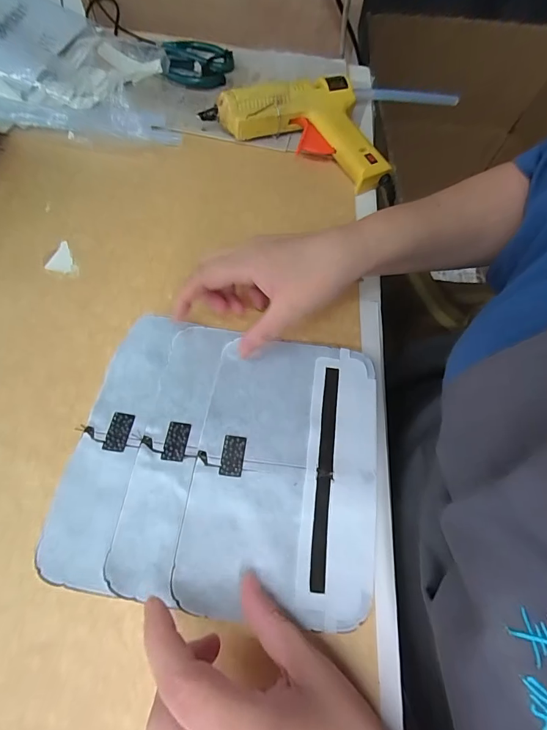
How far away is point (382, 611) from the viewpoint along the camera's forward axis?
0.812ft

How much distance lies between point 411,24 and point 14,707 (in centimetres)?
118.2

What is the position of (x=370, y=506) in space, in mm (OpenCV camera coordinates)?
(69, 101, 271)

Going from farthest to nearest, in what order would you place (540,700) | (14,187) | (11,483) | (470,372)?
(14,187)
(11,483)
(470,372)
(540,700)

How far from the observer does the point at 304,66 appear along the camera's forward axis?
1.669 ft

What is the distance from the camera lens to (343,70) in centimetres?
51.4

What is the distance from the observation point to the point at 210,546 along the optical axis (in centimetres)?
25.3

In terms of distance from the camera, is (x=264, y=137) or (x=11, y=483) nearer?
(x=11, y=483)

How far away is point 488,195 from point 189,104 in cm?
35.8

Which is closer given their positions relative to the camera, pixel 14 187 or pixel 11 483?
pixel 11 483

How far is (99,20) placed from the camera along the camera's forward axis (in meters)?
0.530

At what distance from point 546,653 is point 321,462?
15.6cm

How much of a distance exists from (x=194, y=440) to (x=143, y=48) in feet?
1.447

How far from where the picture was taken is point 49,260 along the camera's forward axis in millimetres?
351

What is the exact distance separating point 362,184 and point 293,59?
259 millimetres

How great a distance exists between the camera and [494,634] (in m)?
0.159

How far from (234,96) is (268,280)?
0.260 m

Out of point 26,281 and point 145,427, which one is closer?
point 145,427

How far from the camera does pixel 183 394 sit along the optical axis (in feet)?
0.976

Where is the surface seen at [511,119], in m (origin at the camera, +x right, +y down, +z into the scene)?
(0.710, -0.732, 1.079)

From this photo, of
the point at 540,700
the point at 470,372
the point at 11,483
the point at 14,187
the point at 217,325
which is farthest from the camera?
the point at 14,187

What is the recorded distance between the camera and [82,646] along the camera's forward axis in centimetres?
23.3

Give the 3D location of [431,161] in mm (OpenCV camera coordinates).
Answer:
(494, -637, 1142)
